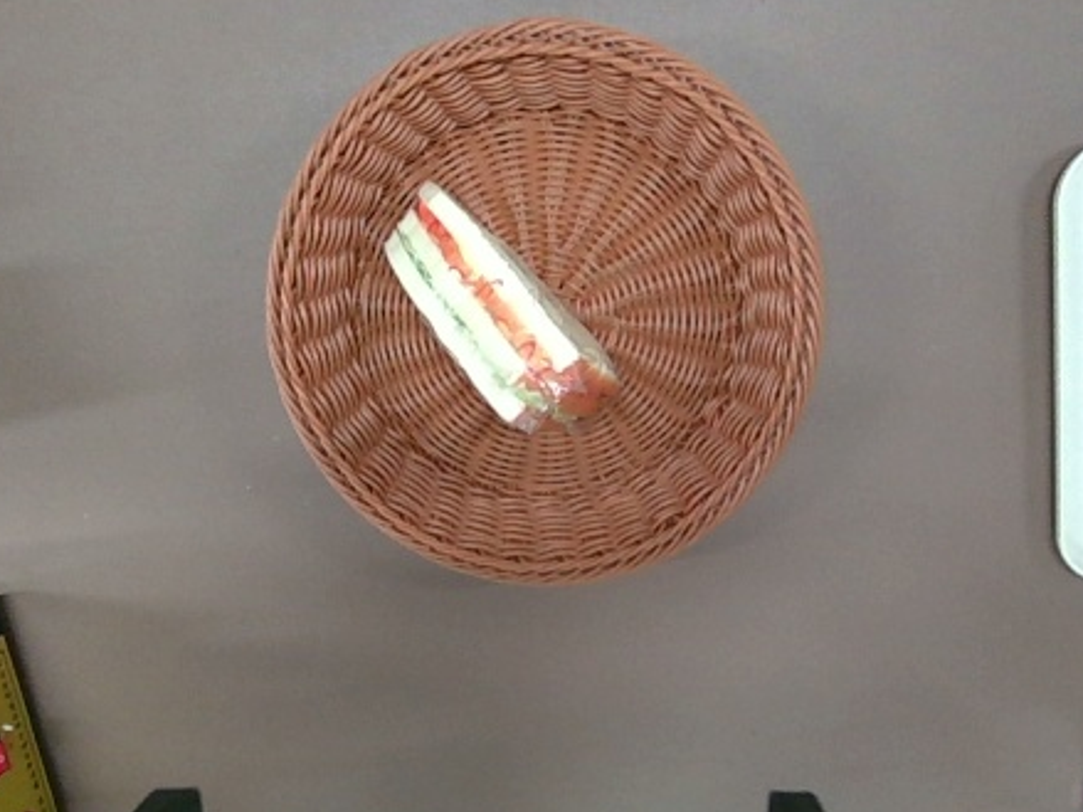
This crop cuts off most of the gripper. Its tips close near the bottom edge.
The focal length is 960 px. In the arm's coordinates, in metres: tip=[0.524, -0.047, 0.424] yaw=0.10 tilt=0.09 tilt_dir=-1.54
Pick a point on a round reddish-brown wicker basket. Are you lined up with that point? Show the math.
Round reddish-brown wicker basket: at (588, 141)
Spot straight below the gripper: (543, 406)
Error right in the picture: about 0.027 m
Error up in the picture: about 0.148 m
Picture right, in the arm's axes = (cos(yaw), sin(yaw)) = (cos(0.10), sin(0.10)) = (0.995, 0.100)
Picture up, in the arm's axes = (-sin(yaw), cos(yaw)) = (-0.100, 0.995)
Move = error right * picture right + error up * picture up = 0.027 * (0.995, 0.100) + 0.148 * (-0.100, 0.995) = (0.012, 0.150) m
Target = tip + move = (0.524, -0.047) + (0.012, 0.150) = (0.536, 0.103) m
Distance to move = sqrt(0.012^2 + 0.150^2) = 0.150 m
Lined up (within 0.02 m)? 0.150 >= 0.02, so no
